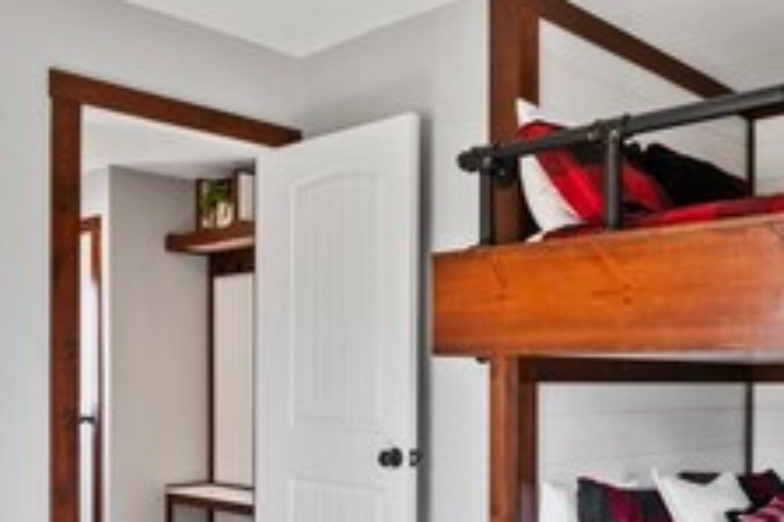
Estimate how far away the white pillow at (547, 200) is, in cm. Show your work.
Edges: (530, 155), (560, 230)
Actual size ≈ 23.1 cm
Apparent size = √((560 - 530)² + (230 - 155)²) = 81 px
Focal length ≈ 930 px
Depth = focal length · actual size / apparent size = 930 · 23.1 / 81 = 265.2 cm
